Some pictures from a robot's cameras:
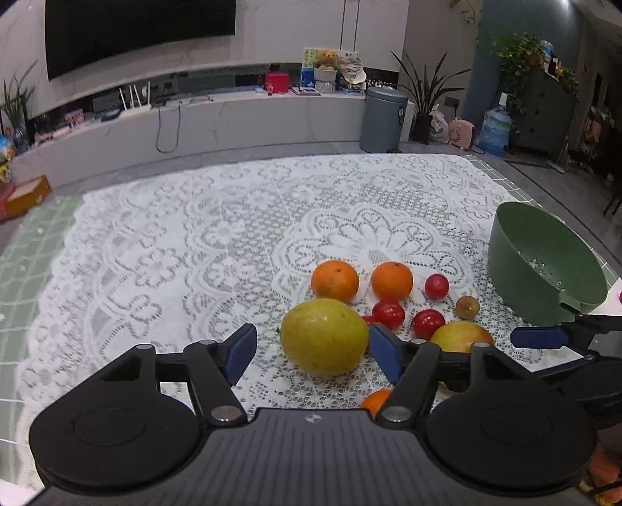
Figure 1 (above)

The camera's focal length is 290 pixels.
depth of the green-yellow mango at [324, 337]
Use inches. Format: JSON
{"estimate_in": 8.0}
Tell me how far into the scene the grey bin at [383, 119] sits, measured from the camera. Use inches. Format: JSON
{"estimate_in": 59.9}
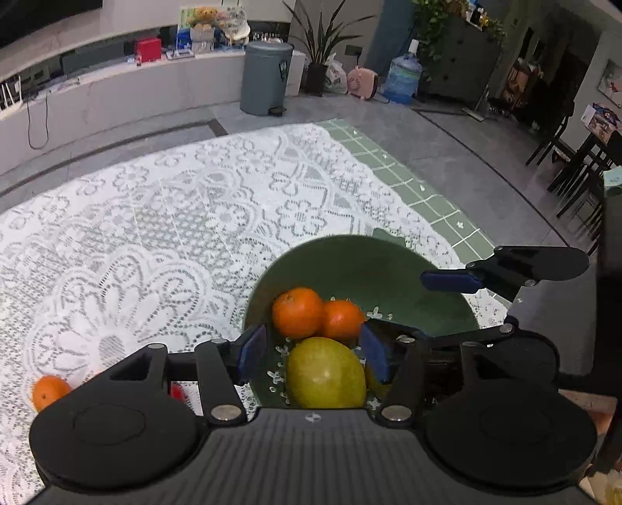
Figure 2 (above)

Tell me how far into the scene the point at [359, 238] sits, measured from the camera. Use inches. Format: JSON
{"estimate_in": 10.2}
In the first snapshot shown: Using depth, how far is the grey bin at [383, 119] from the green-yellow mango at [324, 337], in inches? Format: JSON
{"estimate_in": 64.4}
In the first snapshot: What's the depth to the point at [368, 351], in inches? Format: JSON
{"estimate_in": 10.1}
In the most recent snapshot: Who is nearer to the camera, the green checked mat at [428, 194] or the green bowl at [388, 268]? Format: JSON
{"estimate": "green bowl"}
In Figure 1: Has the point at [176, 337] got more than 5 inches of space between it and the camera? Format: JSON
{"estimate": true}
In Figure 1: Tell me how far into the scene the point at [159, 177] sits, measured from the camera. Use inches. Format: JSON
{"estimate_in": 19.0}
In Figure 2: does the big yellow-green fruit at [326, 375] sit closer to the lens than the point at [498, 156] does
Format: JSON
{"estimate": true}
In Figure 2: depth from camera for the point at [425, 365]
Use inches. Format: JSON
{"estimate_in": 3.5}
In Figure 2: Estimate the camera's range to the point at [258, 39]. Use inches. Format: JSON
{"estimate_in": 54.9}
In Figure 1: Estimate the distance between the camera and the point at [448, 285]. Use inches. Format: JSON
{"estimate_in": 11.8}
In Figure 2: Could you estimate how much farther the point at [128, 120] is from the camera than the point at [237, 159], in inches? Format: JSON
{"estimate_in": 29.6}
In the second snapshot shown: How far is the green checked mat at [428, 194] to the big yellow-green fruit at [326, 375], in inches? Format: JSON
{"estimate_in": 15.7}
